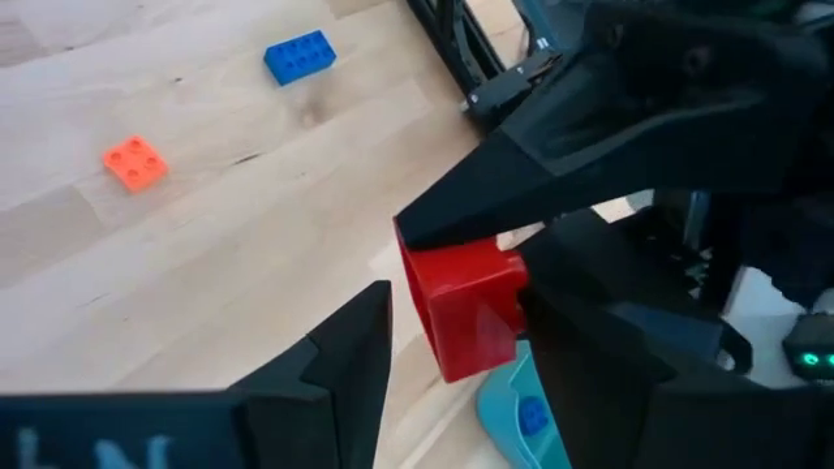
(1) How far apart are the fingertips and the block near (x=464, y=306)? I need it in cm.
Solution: 1.0
